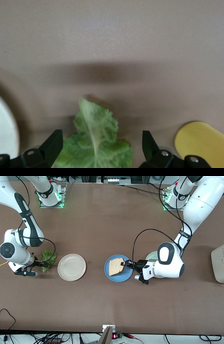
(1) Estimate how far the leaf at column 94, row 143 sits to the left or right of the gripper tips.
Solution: 0.5 inches to the left
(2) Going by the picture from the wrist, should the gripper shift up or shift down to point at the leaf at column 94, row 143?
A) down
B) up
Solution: A
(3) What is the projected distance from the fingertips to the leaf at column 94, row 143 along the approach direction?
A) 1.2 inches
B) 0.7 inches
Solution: B
